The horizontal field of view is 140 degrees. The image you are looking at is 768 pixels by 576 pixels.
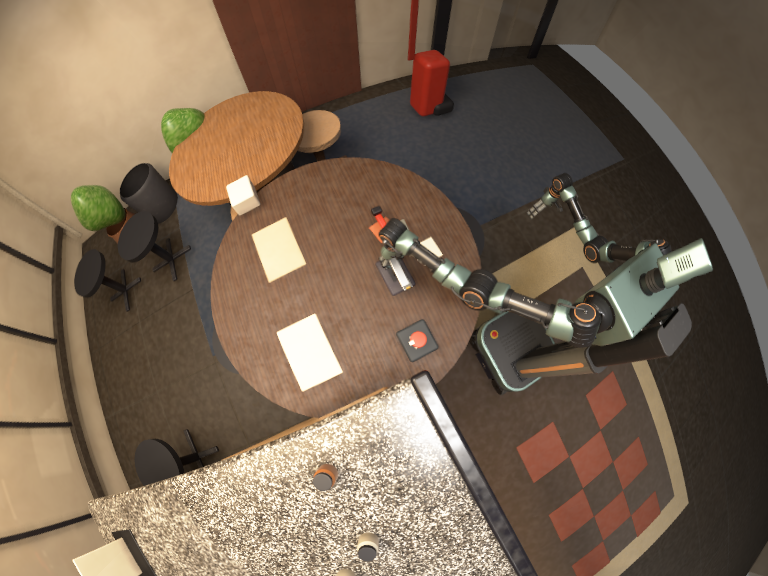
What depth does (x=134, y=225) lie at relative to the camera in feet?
5.36

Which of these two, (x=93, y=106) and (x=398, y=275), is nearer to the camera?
(x=398, y=275)

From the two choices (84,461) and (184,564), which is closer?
(184,564)

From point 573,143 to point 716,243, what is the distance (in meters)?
2.31

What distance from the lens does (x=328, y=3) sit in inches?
63.50

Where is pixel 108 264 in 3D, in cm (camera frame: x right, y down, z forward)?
(-258.0, -22.0, 212.9)

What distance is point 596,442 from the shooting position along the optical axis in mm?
1703

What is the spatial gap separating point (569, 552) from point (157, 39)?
4.67m

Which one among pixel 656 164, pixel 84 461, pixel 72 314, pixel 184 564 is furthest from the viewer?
pixel 656 164

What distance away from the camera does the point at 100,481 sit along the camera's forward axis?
1.33 m

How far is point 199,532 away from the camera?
69.1 cm

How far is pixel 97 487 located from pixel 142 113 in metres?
2.82

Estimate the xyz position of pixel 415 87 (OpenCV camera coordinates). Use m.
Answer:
(0.265, -1.684, 2.252)

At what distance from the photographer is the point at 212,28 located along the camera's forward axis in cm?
139.8

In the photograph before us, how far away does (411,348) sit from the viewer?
3.848 ft

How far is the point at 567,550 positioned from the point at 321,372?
7.597 ft

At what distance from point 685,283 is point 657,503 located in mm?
2071

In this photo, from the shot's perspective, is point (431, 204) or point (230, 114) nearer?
point (431, 204)

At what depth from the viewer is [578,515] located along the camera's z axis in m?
1.54

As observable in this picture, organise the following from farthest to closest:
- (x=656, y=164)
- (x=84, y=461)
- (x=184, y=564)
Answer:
(x=656, y=164) → (x=84, y=461) → (x=184, y=564)

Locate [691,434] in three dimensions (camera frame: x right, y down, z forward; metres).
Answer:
(2.831, 1.349, 1.646)

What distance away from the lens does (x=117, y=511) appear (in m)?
0.68

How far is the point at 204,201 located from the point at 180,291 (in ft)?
3.23
